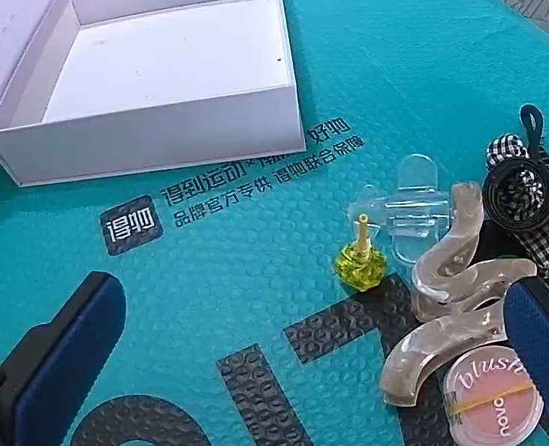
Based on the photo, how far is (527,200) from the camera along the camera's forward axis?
22.6 cm

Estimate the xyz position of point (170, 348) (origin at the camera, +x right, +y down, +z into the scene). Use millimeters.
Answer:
(-56, 69, 242)

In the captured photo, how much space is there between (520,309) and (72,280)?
25.2 centimetres

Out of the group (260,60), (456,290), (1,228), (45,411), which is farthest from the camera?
(260,60)

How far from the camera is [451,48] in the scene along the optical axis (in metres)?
0.357

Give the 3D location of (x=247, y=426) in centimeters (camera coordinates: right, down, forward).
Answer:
(-1.5, 10.2, 21.5)

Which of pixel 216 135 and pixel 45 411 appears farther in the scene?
pixel 216 135

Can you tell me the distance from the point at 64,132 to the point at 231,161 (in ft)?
0.382

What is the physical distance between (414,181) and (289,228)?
3.13 inches

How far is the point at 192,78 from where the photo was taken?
1.190 ft

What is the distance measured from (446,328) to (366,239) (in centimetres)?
6.4

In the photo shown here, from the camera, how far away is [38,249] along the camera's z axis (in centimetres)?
28.6

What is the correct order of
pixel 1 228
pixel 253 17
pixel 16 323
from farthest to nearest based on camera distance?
pixel 253 17 > pixel 1 228 > pixel 16 323

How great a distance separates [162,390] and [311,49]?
29.3cm

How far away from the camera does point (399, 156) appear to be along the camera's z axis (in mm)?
298

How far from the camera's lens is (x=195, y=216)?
29.0 cm

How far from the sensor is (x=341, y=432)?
0.208 meters

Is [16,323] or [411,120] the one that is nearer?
[16,323]

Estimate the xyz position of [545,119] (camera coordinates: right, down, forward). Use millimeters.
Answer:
(205, -72, 300)

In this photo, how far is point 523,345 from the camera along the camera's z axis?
0.320 ft

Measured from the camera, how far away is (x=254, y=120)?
28.5cm

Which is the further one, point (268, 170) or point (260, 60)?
point (260, 60)

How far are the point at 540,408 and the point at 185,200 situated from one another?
243 mm
